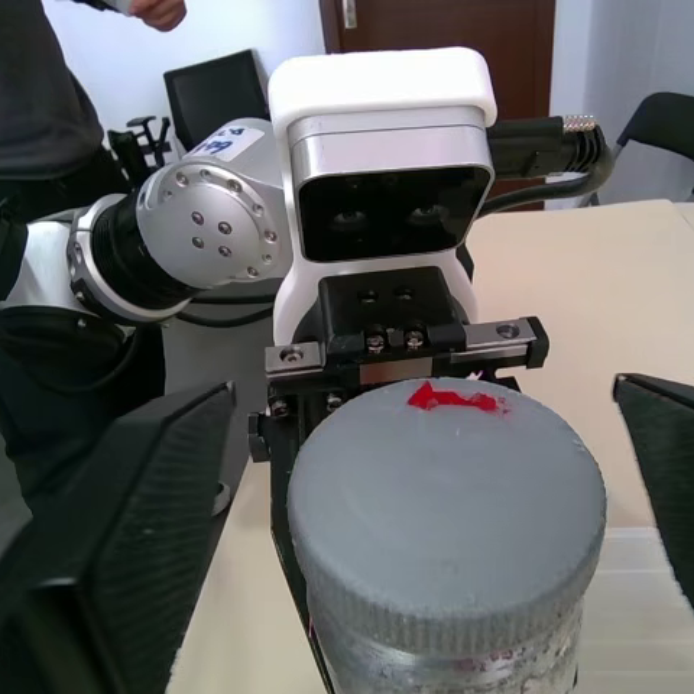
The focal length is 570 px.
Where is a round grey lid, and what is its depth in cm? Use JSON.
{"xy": [447, 502], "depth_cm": 8.1}
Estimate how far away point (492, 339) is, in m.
0.149
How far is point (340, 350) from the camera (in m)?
0.142
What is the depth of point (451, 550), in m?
0.075
